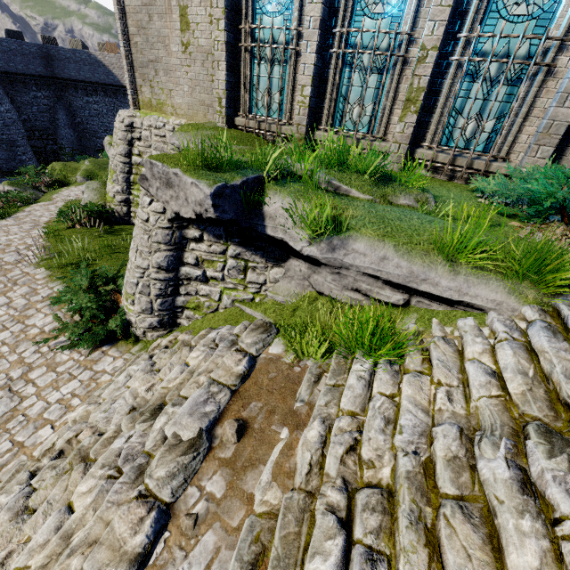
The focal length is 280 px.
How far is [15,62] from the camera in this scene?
1072 inches

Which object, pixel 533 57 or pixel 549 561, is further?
pixel 533 57

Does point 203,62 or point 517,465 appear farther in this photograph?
point 203,62

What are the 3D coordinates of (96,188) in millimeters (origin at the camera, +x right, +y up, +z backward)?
(-8825, 4527, -13352)

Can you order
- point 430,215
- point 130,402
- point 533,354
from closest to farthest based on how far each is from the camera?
point 533,354
point 130,402
point 430,215

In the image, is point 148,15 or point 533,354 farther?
point 148,15

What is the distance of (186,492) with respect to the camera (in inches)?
126

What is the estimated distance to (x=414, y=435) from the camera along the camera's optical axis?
3012 millimetres

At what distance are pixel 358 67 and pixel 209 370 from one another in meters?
8.52

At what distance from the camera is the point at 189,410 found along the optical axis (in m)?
3.93

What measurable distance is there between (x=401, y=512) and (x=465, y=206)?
5.36 meters

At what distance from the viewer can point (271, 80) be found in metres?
8.90

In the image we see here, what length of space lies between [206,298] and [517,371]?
19.1 feet

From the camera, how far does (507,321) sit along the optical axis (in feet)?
12.8

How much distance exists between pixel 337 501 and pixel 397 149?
797cm

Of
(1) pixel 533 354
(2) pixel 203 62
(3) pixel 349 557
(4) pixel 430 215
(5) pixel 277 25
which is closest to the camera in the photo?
(3) pixel 349 557

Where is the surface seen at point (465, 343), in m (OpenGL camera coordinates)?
(2.41, -0.78, -3.81)

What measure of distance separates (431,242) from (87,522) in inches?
222

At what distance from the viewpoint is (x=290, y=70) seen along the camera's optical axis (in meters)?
8.34

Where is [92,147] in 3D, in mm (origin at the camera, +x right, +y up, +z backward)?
(-22728, 16219, -33594)

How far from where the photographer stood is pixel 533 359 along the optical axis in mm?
3348

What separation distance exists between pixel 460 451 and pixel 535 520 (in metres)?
0.63

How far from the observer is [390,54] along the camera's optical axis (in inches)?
276
